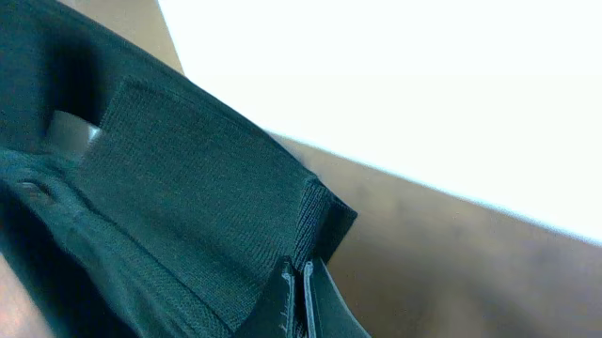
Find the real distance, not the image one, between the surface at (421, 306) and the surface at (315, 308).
About 49.9 cm, straight-line.

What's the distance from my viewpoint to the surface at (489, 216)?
I'd estimate 59.7 cm.

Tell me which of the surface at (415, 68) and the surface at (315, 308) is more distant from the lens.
I think the surface at (415, 68).

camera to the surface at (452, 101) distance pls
I'd say 53.6 cm.

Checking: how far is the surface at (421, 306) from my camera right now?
Roughly 48.1 cm from the viewpoint.

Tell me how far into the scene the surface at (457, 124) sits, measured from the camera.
Around 55.3 cm.

